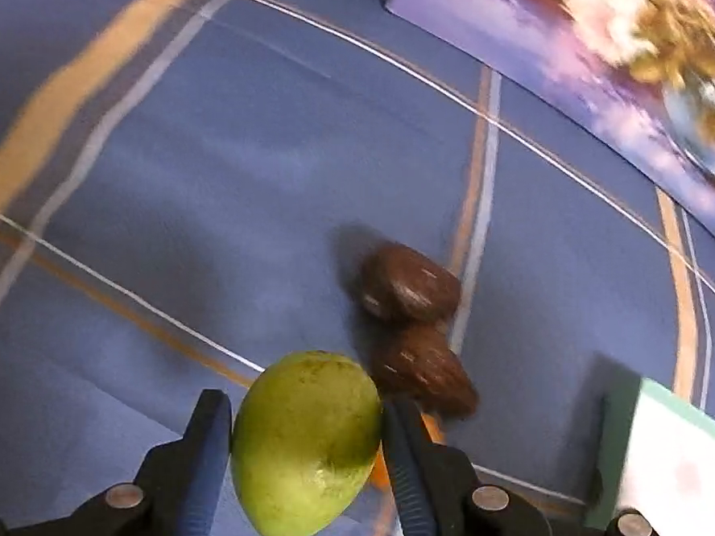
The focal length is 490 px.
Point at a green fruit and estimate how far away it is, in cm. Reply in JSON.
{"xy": [307, 427], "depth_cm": 10.6}
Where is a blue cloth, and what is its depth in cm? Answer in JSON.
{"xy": [245, 133], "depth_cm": 24.9}
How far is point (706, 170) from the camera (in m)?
0.331
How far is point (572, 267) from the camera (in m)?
0.279
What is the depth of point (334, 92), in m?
0.279
